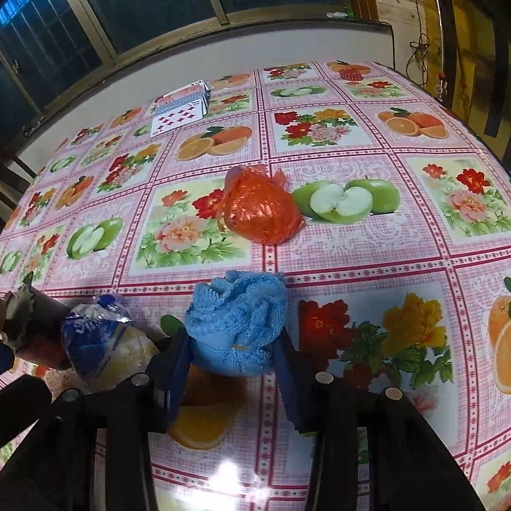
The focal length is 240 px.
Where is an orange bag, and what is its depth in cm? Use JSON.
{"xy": [259, 208], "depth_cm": 13.9}
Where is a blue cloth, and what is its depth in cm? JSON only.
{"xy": [237, 322], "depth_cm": 10.1}
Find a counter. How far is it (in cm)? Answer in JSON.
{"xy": [420, 244], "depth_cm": 12.2}
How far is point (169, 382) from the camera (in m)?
0.079
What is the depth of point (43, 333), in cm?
12.8
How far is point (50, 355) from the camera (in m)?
0.135
